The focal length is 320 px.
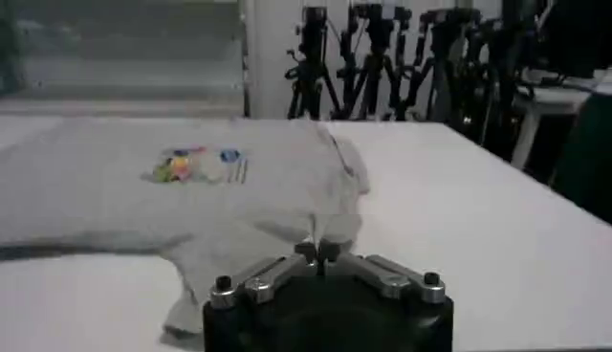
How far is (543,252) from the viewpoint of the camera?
371mm

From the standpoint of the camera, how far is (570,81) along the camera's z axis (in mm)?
1339

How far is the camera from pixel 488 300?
11.69 inches

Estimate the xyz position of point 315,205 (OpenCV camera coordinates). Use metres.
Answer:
(0.007, 0.031, 0.435)

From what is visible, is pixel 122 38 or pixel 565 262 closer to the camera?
pixel 565 262

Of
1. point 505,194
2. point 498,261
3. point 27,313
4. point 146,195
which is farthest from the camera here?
point 505,194

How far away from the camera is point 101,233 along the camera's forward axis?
1.175 ft

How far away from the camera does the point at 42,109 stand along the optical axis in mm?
1248

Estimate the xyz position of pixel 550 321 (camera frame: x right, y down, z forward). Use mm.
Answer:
(211, 123, 275)

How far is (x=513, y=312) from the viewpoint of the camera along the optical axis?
0.285 meters

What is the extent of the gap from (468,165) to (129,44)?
1.358 m

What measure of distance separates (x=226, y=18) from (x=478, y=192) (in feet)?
3.987

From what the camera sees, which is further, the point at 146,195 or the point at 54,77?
the point at 54,77

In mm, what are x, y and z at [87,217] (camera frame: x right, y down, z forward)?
(-272, 43, 384)

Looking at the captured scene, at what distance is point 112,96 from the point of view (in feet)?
4.466

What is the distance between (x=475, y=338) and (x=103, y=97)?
5.201 feet

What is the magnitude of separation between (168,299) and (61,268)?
0.428 feet

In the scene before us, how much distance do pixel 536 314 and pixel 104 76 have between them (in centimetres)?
160.2

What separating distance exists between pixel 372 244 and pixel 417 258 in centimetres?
5.3

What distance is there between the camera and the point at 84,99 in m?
1.348

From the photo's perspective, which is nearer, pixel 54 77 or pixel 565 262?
pixel 565 262

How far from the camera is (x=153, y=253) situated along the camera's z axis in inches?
13.63

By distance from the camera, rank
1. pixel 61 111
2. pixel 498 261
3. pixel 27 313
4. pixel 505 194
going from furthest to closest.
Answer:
pixel 61 111 > pixel 505 194 > pixel 498 261 > pixel 27 313
